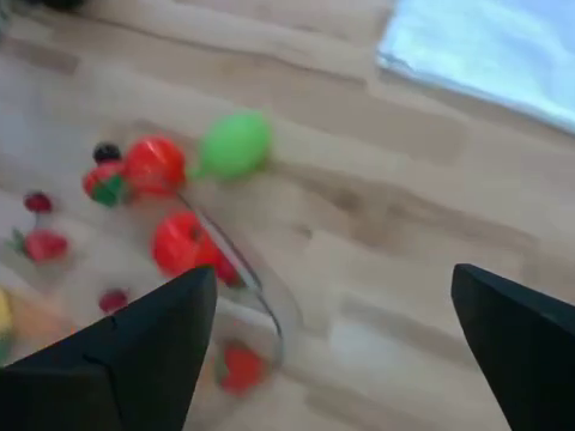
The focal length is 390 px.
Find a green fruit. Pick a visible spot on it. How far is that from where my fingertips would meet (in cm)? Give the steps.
Where the fingertips would meet: pixel (346, 281), depth: about 10.9 cm
Green fruit: pixel (236, 139), depth: about 33.4 cm
Ahead = object depth - fingertip depth = 33.4 - 10.9 = 22.5 cm
Right of the fingertips: about -7.2 cm
Down from the fingertips: about -8.3 cm
Distance = sqrt(ahead^2 + right^2 + down^2) = sqrt(22.5^2 + (-7.2)^2 + (-8.3)^2) = 25.0 cm
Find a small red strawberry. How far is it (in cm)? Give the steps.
Position in the image: (242, 369)
Edge pixels: (237, 394), (246, 348)
Span in pixels = sqrt((246 - 237)^2 + (394 - 348)^2) = 47 px
Actual span: about 4.1 cm
Distance from the camera = focal length * actual span / span in pixels = 390 * 4.1 / 47 = 34.0 cm
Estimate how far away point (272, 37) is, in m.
0.387
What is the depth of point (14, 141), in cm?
43.7
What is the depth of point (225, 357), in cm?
35.3
